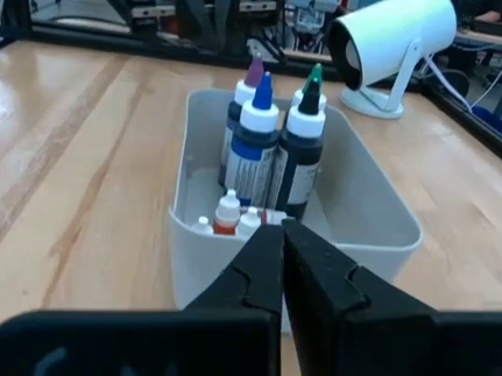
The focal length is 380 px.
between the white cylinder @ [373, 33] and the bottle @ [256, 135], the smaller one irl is the bottle.
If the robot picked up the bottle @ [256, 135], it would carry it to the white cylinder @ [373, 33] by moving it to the right in the frame.
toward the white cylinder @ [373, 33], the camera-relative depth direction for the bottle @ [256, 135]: farther
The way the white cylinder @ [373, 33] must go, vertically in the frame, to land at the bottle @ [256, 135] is down.
